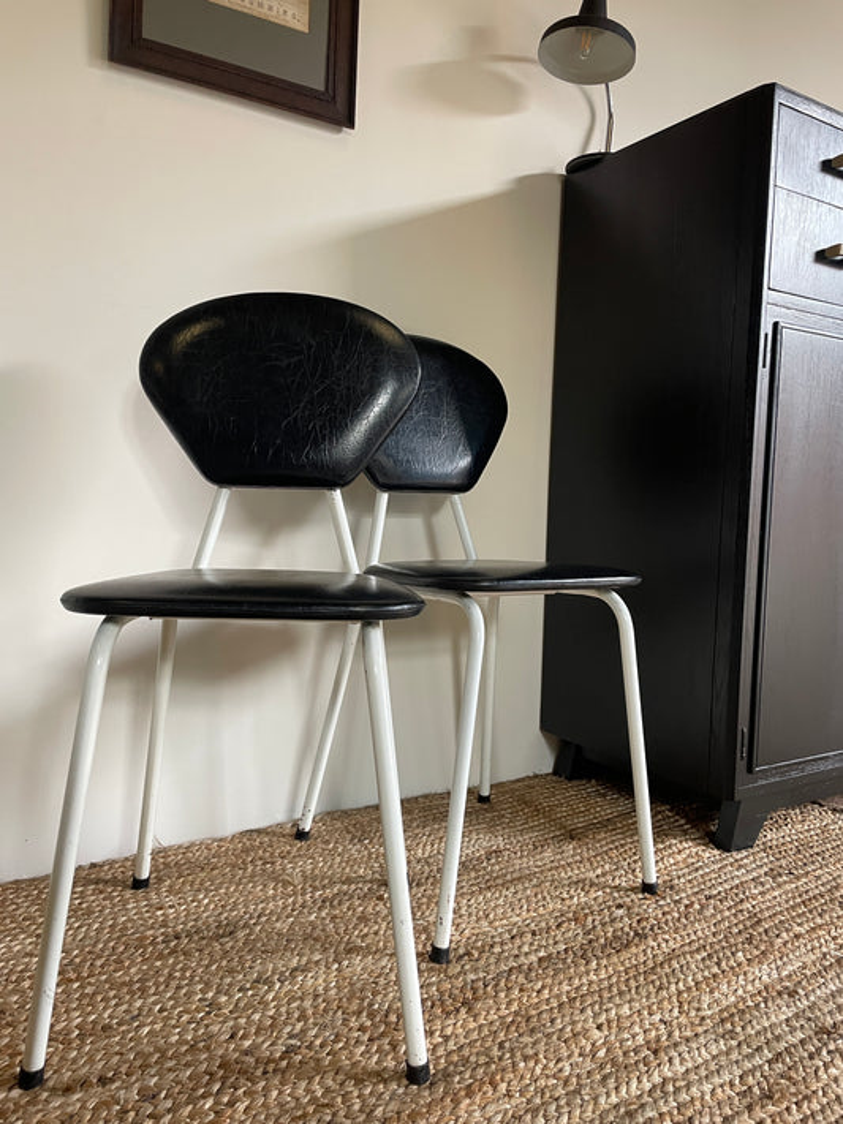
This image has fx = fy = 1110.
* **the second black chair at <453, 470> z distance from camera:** 1.63 m
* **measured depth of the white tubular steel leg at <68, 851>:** 1.02 m
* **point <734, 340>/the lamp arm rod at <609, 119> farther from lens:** the lamp arm rod at <609, 119>
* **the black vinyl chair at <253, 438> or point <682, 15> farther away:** point <682, 15>
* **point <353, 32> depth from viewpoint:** 1.60 m
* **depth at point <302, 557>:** 1.62 m
